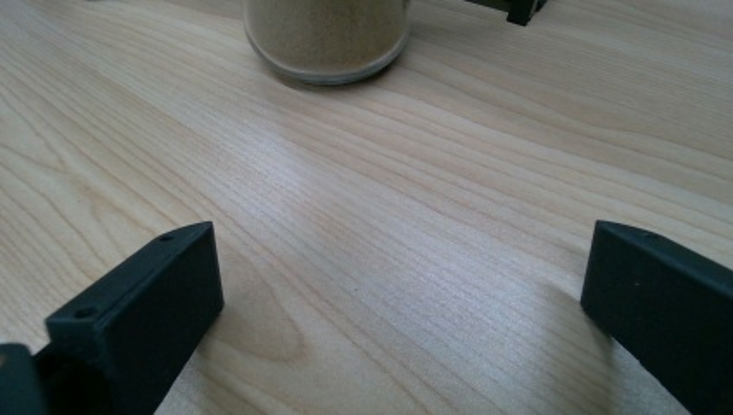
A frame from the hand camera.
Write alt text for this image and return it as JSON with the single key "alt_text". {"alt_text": "Wrist-camera view of a pale wood-grain tabletop between two black gripper fingers, with the base of a brown-filled container at the top edge."}
How much further from the lens than the spot at (431, 374) is the spot at (481, 191)? Answer in a sentence. The front-to-back separation from the spot at (431, 374) back to the spot at (481, 191) is 4.2 cm.
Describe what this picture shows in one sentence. Two black gripper fingers are spread apart over a light wood-grain surface, with the lower part of a clear container filled with something brown at the top of the view.
Distance between the spot at (75, 244) and the point located at (325, 38) please
Answer in a sentence. distance from the spot at (75, 244) to the point located at (325, 38) is roughly 13.3 cm
Judging by depth only, is the spot at (324, 346) nearer to the viewer than the point located at (325, 38)? Yes
